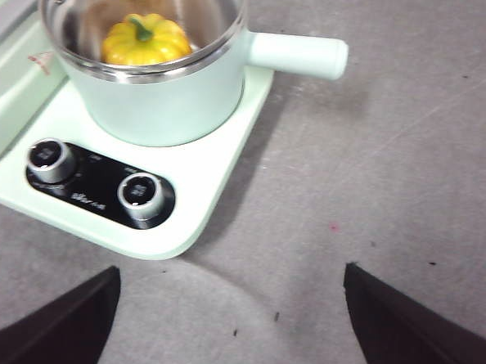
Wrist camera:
To line up with the steamer at 168,101, the gripper must shift left.
To aim the arm at the pumpkin at 144,42, jog it 0.07 m to the left and 0.07 m up.
The approach-axis offset between the TCP and the steamer at 168,101 is 0.18 m.
